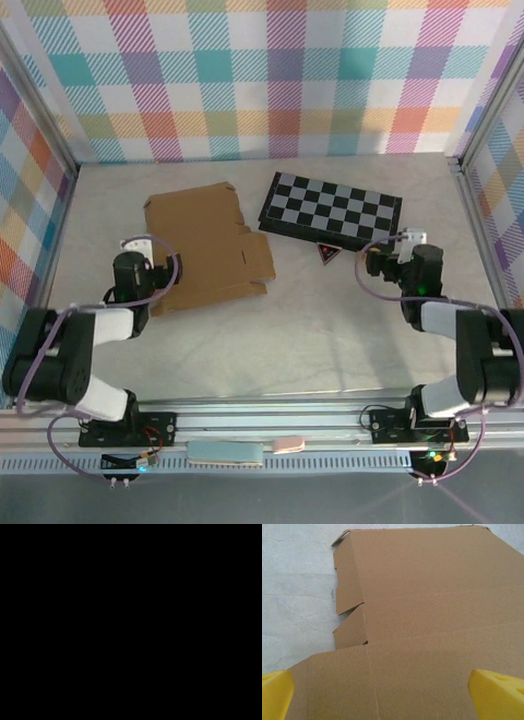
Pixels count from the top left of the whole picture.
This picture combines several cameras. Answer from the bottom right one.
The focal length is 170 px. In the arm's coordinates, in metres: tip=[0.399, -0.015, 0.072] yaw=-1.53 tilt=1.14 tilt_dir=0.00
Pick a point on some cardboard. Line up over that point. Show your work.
Cardboard: at (426, 618)
Where the gripper would land: (378, 691)
Error right in the image: about 0.041 m
Error up in the image: about 0.058 m
Image right, in the arm's axes = (cos(yaw), sin(yaw)) = (cos(-1.53), sin(-1.53)) = (0.041, -0.999)
Image up, in the arm's axes = (-sin(yaw), cos(yaw)) = (0.999, 0.041)
Move = error right * image right + error up * image up = 0.041 * (0.041, -0.999) + 0.058 * (0.999, 0.041) = (0.060, -0.039) m
New position = tip + move = (0.399, -0.015) + (0.060, -0.039) = (0.459, -0.054) m
Distance to move = sqrt(0.060^2 + (-0.039)^2) = 0.072 m
Lined up before moving (within 0.02 m)? 0.072 >= 0.02, so no
